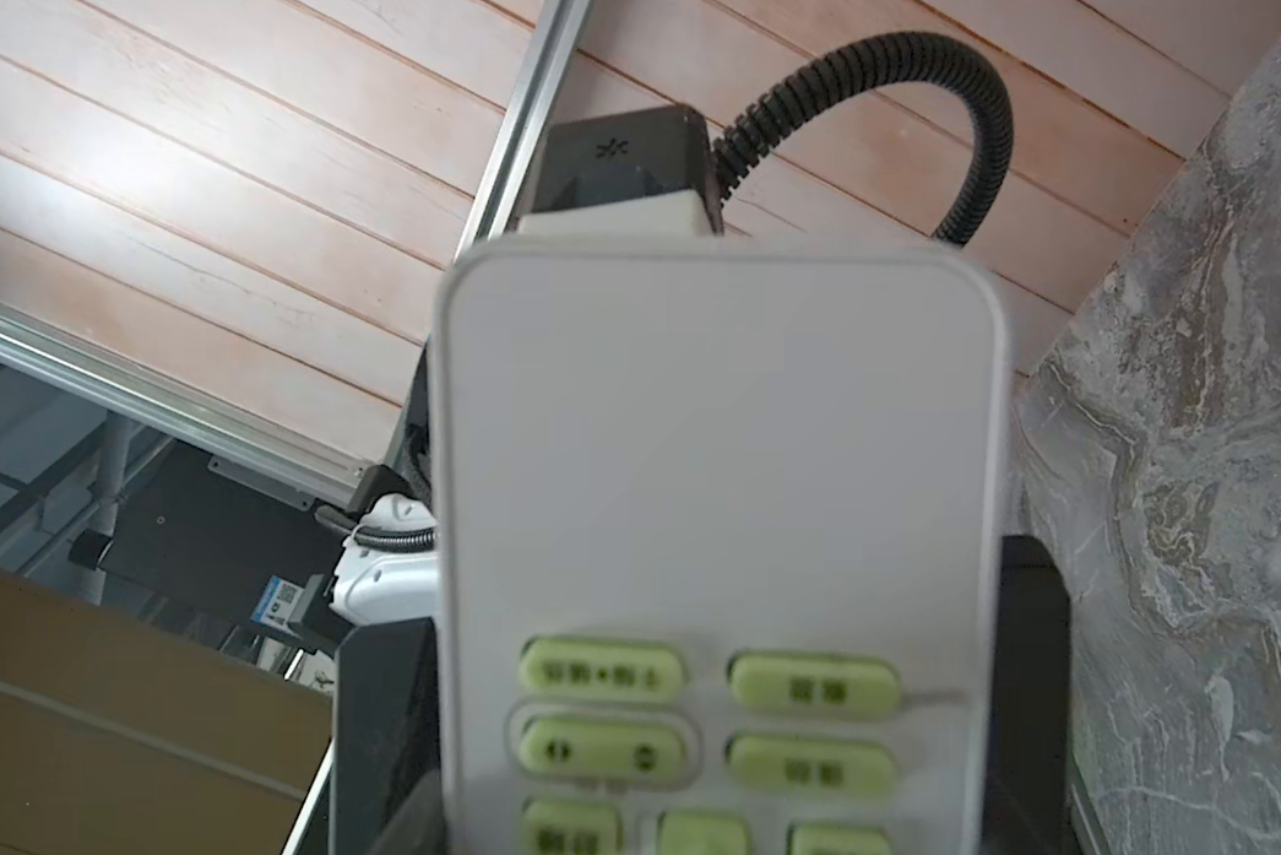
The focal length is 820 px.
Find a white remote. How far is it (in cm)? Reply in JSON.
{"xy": [725, 420], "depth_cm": 7.7}
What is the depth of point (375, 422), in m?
0.771
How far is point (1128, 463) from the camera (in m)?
0.499
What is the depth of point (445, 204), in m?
0.677
